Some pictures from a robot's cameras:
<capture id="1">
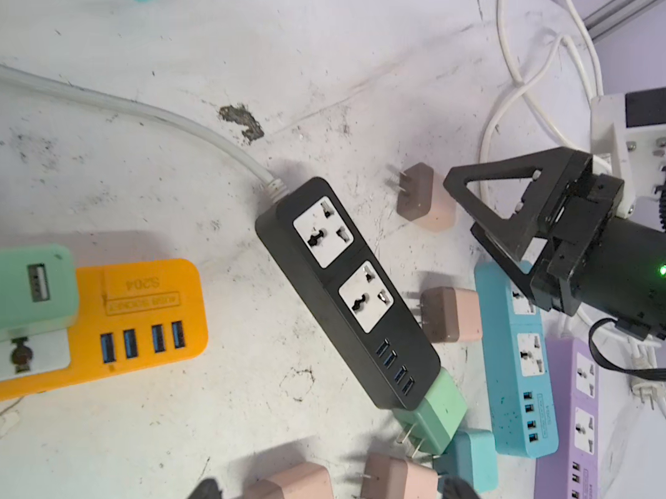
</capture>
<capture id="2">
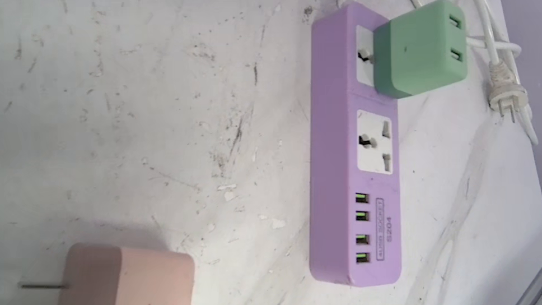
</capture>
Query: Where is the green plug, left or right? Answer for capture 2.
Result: right
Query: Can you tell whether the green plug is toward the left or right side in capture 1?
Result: right
